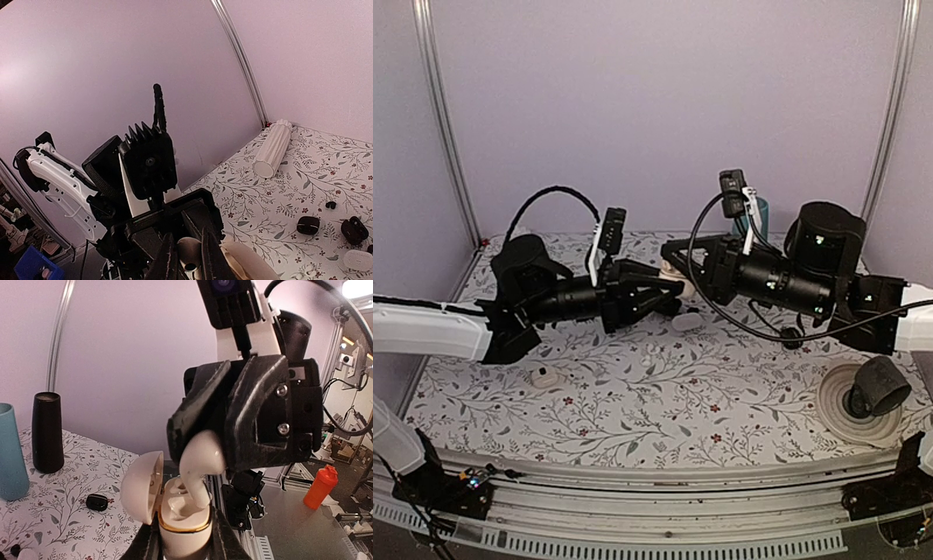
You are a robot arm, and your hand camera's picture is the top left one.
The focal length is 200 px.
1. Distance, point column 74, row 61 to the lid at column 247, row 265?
0.678 m
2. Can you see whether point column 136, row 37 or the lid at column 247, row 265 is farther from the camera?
point column 136, row 37
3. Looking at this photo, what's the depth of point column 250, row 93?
0.845 m
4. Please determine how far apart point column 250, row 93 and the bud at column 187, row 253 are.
0.859 m
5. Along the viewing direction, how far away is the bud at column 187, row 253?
0.073 m
